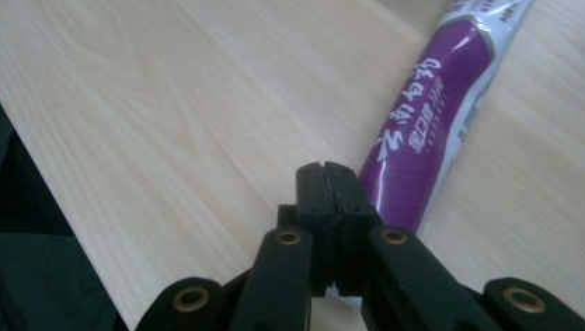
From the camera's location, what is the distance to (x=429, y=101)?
135 mm

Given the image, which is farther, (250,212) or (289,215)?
(250,212)

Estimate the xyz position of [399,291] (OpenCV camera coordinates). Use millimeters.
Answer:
(19, 23, 55)

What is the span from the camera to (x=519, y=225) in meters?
0.130

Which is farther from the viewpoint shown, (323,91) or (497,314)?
(323,91)

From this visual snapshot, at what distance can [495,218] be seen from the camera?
5.16 inches

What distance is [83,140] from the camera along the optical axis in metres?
0.152

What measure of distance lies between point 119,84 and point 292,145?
100 mm

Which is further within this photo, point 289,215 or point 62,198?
point 62,198

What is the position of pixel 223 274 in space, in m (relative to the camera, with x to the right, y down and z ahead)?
(-0.028, 0.045, 0.126)

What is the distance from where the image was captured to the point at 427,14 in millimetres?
175

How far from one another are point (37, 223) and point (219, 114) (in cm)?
19.2

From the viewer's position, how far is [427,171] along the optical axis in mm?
127

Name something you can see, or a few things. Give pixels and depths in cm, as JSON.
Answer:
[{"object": "toothpaste tube", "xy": [425, 118], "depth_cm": 13.2}]

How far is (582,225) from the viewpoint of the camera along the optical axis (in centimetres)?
12.9

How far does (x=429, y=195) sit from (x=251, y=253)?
0.079 metres

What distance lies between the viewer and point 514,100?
0.499 ft

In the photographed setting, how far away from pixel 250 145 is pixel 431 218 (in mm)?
88
